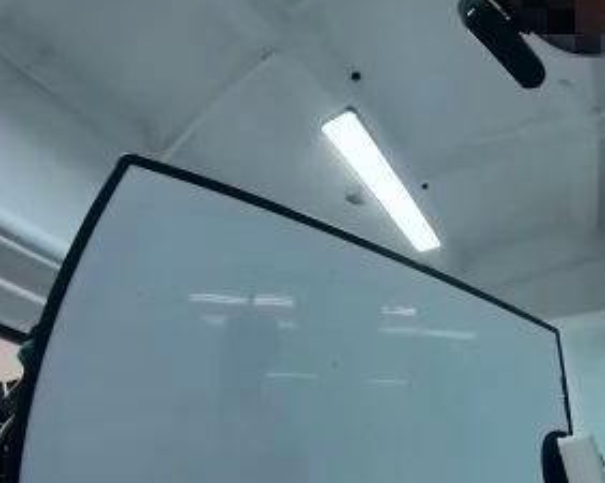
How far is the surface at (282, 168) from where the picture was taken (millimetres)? I'd say 2506 millimetres.
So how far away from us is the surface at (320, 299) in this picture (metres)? Roughly 0.558 metres from the viewpoint.
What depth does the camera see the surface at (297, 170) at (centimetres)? Around 249.0 centimetres.
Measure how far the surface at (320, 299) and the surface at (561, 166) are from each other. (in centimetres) About 243.0 centimetres apart.
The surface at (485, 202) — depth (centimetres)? Close to 242.2 centimetres.
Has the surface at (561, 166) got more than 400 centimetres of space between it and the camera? No
